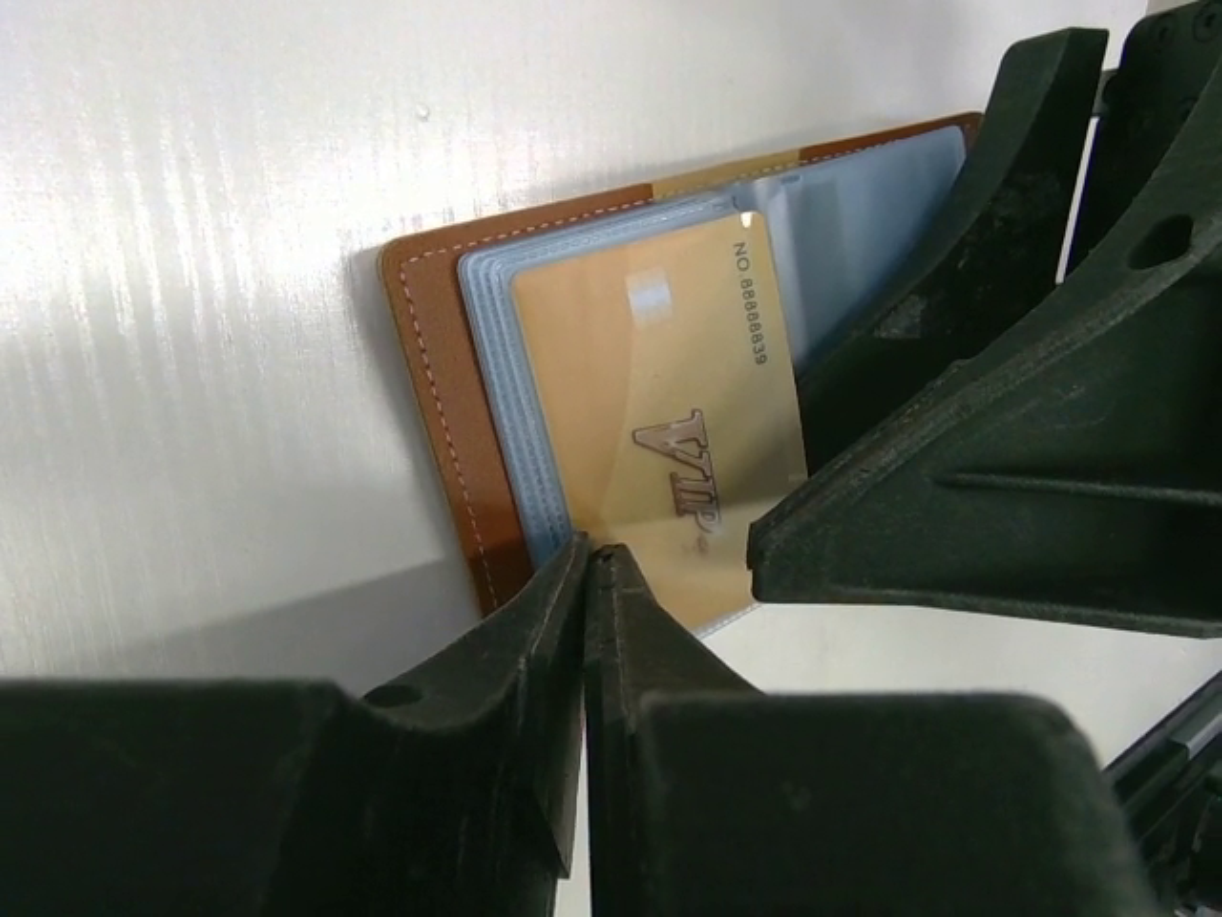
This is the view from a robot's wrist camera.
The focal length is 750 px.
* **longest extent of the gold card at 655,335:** 8.2cm.
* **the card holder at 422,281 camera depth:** 13.0cm.
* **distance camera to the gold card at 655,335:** 14.6cm.
